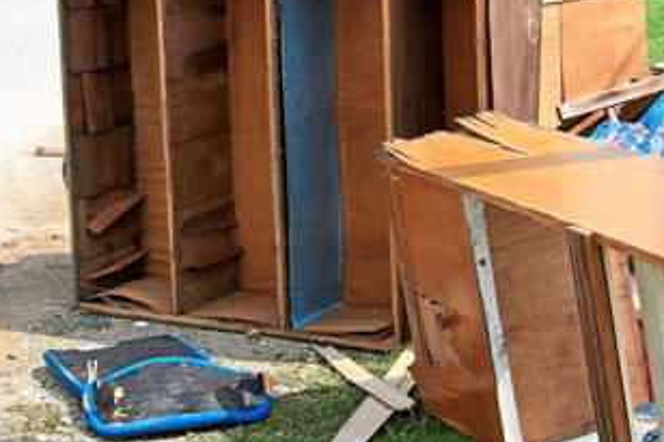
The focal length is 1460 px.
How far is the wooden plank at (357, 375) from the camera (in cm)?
524.2
